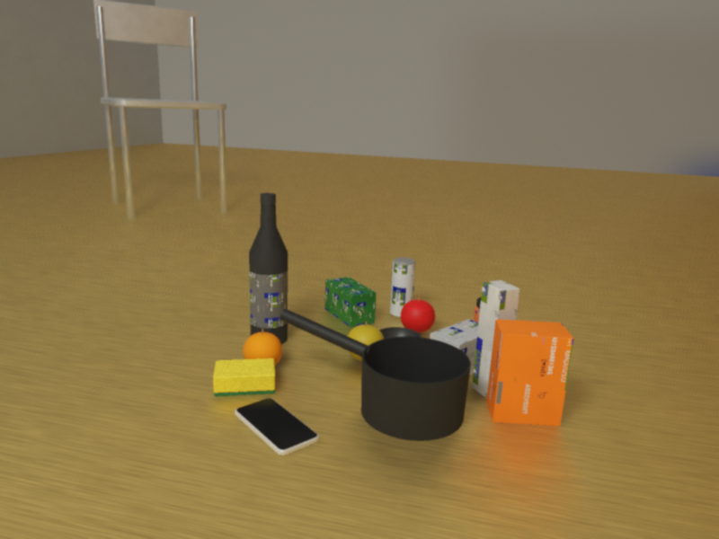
[request] What's the depth to the pot at (x=400, y=398)? Reply in plain English.
[reply] Roughly 81.4 cm.
[request] If I drew a straight line from the phone at (x=277, y=426) to the sponge at (x=244, y=377), how long would it be? Reply in plain English.
[reply] Around 12.6 cm.
[request] Based on this photo, what's the distance between the point at (x=197, y=312) and the can at (x=402, y=284)? Reply in plain English.
[reply] The distance is about 47.5 cm.
[request] Between the point at (x=286, y=342) and the pot at (x=400, y=398), what's the distance? Reply in plain English.
[reply] It comes to 39.8 cm.
[request] If I'm looking through this camera, how far away is the phone at (x=277, y=426)? Reply in plain English.
[reply] Its depth is about 83.8 cm.
[request] Range to the can at (x=402, y=284)? Reply in plain English.
[reply] Somewhere near 128.3 cm.
